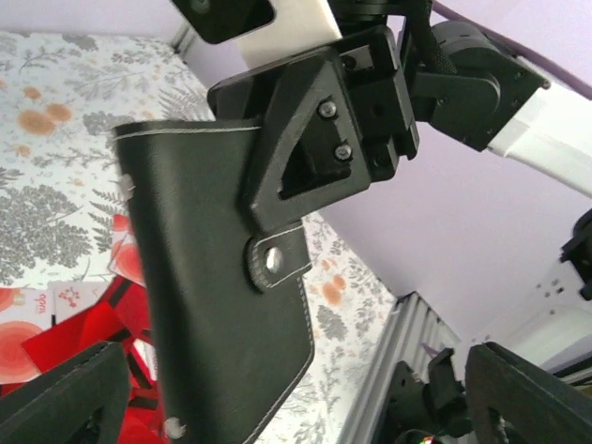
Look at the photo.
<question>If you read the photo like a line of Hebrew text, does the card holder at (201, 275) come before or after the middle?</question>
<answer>After</answer>
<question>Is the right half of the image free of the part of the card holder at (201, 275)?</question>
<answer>Yes</answer>
